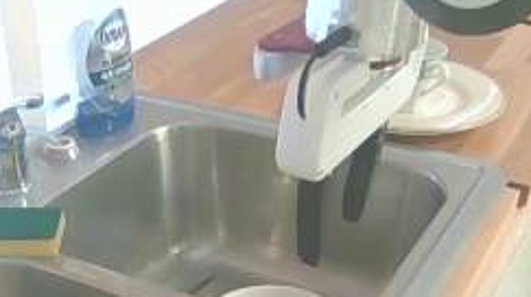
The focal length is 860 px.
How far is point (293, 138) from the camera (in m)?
0.603
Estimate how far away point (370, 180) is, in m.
0.745
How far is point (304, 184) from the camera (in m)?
0.662
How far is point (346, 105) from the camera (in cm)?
62.2
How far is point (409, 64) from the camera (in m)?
0.710
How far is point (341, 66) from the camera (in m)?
0.598
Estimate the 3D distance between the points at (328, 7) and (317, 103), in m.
0.076
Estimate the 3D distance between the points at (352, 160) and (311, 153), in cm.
15.5
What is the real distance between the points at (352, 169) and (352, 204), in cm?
3.3
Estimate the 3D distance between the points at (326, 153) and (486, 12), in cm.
15.7
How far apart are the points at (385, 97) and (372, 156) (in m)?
0.062
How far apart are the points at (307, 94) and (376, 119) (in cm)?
12.1
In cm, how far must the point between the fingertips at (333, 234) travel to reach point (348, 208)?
4.0
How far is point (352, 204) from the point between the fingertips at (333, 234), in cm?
4.1
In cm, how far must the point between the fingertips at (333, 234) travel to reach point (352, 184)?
5.0
